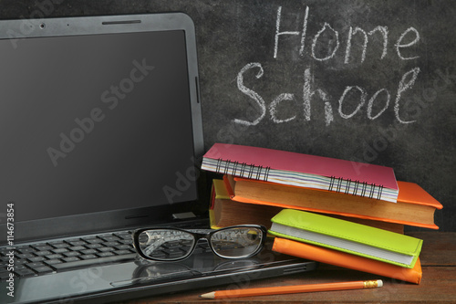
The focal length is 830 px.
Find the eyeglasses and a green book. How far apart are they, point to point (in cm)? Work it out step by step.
Eyeglasses: at (190, 238), depth ~ 85.1 cm
Green book: at (347, 236), depth ~ 82.6 cm
Gap across the image ~ 15.8 cm
Depth gap = 85.1 - 82.6 = 2.5 cm
Total distance = sqrt(gap across the image**2 + depth gap**2) = sqrt(15.8**2 + 2.5**2) = 16.0 cm
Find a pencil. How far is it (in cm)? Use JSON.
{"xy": [293, 288], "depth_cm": 80.1}
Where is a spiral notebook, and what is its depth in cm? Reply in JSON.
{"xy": [304, 171], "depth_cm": 90.8}
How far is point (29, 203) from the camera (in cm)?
90.2
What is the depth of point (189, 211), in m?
0.989
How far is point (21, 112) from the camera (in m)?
0.900
